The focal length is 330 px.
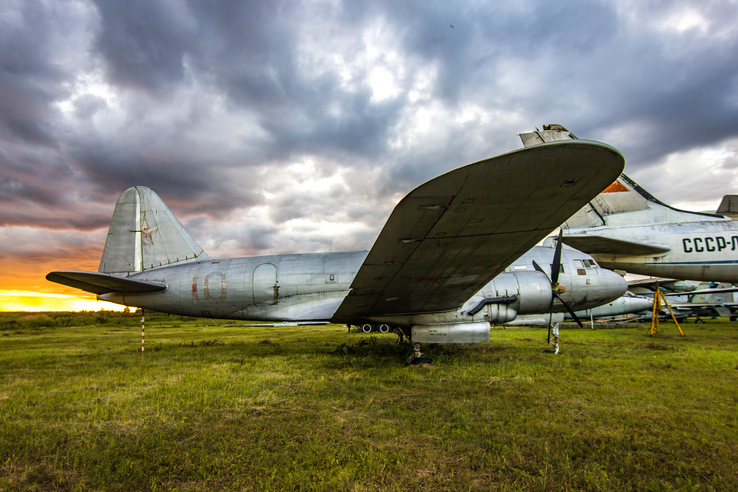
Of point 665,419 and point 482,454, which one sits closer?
point 482,454

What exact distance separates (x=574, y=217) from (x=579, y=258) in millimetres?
6418

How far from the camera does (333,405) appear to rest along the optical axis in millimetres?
4676

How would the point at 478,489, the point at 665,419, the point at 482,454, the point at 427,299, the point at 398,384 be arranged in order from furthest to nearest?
the point at 427,299 → the point at 398,384 → the point at 665,419 → the point at 482,454 → the point at 478,489

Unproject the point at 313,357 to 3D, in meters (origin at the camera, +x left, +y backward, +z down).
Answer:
(1.54, -9.02, 3.08)

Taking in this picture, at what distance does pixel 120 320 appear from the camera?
111 ft

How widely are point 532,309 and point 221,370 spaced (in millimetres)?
7866

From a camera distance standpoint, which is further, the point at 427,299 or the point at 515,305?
the point at 515,305

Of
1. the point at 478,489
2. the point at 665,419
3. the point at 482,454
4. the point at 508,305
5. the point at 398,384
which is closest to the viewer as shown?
the point at 478,489

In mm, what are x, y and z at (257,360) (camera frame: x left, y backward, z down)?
(2905, -8461, 2977)

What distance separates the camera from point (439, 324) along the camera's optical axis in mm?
7934

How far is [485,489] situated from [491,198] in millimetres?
2678

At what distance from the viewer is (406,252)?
4.91 metres

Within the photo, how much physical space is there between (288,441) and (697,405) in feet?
18.0

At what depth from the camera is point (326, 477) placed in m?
2.73

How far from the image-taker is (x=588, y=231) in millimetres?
14203

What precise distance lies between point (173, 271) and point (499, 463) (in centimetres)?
1015

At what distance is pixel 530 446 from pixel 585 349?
8.51 meters

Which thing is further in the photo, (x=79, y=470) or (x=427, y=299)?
(x=427, y=299)

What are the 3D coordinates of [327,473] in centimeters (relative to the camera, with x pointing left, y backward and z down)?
(35, -278, 194)

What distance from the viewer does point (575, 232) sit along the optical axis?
561 inches

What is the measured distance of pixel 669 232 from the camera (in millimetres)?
13648

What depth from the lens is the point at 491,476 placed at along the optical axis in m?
2.72
